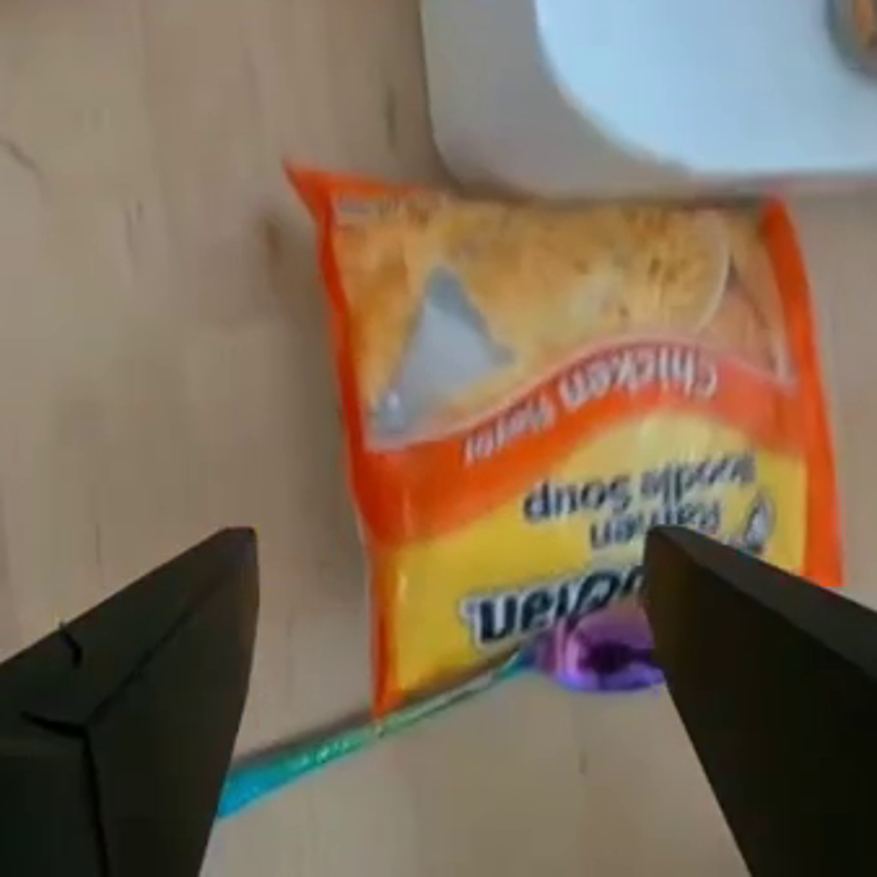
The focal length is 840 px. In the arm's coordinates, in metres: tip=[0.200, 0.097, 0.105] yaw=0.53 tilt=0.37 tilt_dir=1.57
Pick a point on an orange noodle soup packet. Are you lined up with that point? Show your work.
Orange noodle soup packet: pixel (574, 463)
Where the gripper would land: (346, 486)
Error right in the image ~ 0.054 m
Error up in the image ~ 0.004 m
Image right, in the arm's axes = (cos(yaw), sin(yaw)) = (cos(0.53), sin(0.53)) = (0.863, 0.506)
Image up, in the arm's axes = (-sin(yaw), cos(yaw)) = (-0.506, 0.863)
Move = error right * image right + error up * image up = 0.054 * (0.863, 0.506) + 0.004 * (-0.506, 0.863) = (0.045, 0.031) m
New position = tip + move = (0.200, 0.097) + (0.045, 0.031) = (0.245, 0.128) m
Distance to move = sqrt(0.045**2 + 0.031**2) = 0.055 m
Lined up (within 0.02 m)? 0.055 >= 0.02, so no
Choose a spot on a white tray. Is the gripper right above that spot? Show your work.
White tray: pixel (753, 99)
Where the gripper would land: (346, 486)
Error right in the image ~ 0.129 m
Error up in the image ~ 0.107 m
Image right, in the arm's axes = (cos(yaw), sin(yaw)) = (cos(0.53), sin(0.53)) = (0.863, 0.506)
Image up, in the arm's axes = (-sin(yaw), cos(yaw)) = (-0.506, 0.863)
Move = error right * image right + error up * image up = 0.129 * (0.863, 0.506) + 0.107 * (-0.506, 0.863) = (0.057, 0.158) m
New position = tip + move = (0.200, 0.097) + (0.057, 0.158) = (0.257, 0.255) m
Distance to move = sqrt(0.057**2 + 0.158**2) = 0.168 m
Lined up (within 0.02 m)? 0.168 >= 0.02, so no
